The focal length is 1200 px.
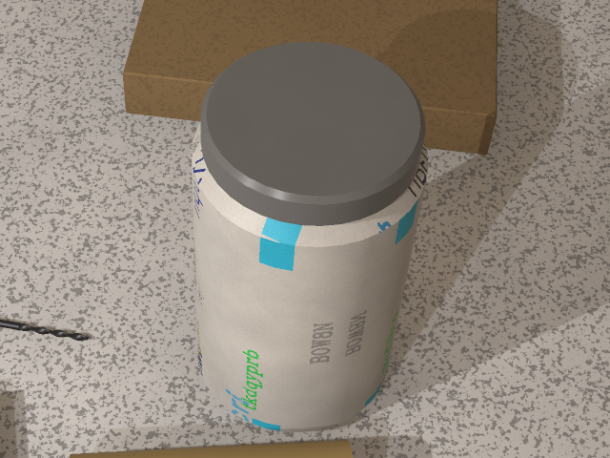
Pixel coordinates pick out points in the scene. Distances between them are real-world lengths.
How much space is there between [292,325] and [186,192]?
165 mm

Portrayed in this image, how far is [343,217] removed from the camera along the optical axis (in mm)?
398

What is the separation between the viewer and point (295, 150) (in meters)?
0.402

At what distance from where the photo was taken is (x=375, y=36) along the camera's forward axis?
0.621 m

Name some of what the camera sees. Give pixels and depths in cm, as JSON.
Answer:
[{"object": "jar", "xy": [303, 231], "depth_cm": 40.2}]

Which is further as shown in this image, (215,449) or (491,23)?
(491,23)

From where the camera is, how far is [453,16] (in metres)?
0.635

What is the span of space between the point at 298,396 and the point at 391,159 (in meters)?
0.121

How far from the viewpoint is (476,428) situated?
20.14 inches

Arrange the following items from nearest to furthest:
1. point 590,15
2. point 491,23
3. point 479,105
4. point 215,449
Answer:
1. point 215,449
2. point 479,105
3. point 491,23
4. point 590,15

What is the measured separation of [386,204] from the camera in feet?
1.328

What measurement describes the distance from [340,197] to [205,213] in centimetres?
5.6

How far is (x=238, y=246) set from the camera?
1.359 feet

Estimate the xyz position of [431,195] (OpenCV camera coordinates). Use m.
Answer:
(0.062, -0.017, 0.594)

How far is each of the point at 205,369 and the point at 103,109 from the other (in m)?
0.178

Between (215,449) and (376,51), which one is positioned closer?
(215,449)

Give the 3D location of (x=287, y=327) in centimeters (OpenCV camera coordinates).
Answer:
(-0.6, 3.6, 44.0)

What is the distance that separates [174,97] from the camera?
60.4 cm
